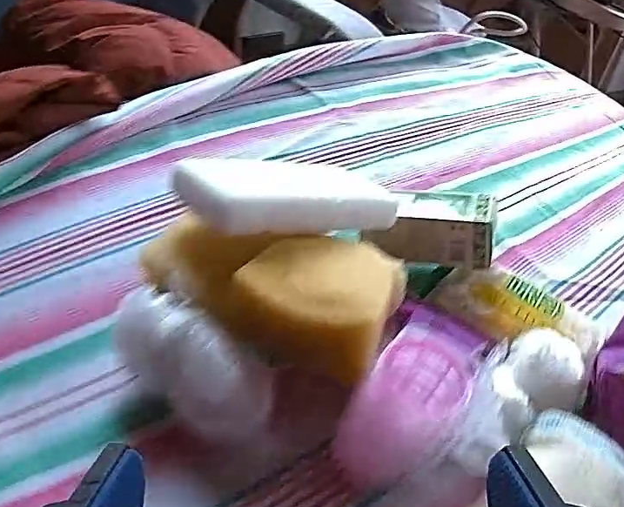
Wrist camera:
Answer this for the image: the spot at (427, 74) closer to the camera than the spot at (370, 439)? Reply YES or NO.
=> NO
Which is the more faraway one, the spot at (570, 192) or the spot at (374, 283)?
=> the spot at (570, 192)
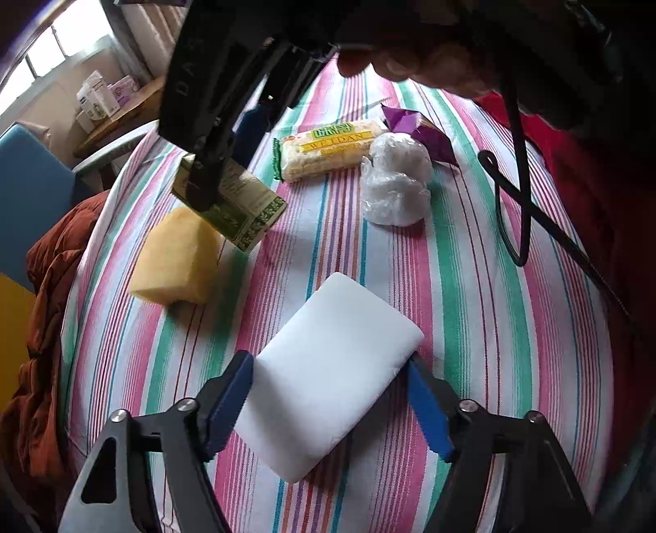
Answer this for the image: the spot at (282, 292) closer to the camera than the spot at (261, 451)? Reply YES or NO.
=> NO
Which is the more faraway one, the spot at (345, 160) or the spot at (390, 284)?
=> the spot at (345, 160)
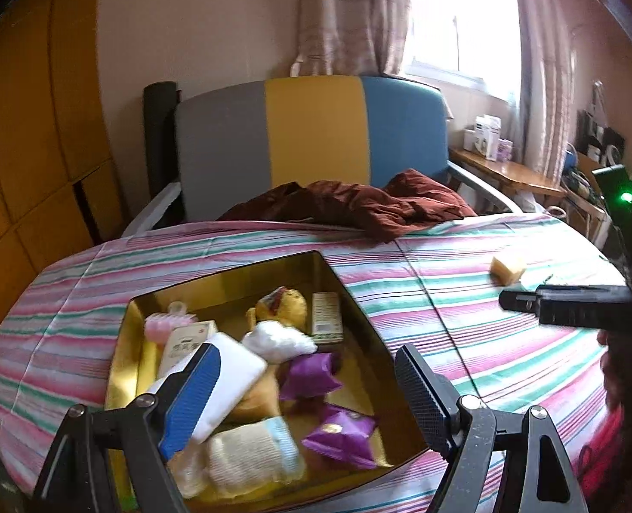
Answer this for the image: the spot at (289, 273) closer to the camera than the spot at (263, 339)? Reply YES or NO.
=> NO
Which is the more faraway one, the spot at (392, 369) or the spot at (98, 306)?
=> the spot at (98, 306)
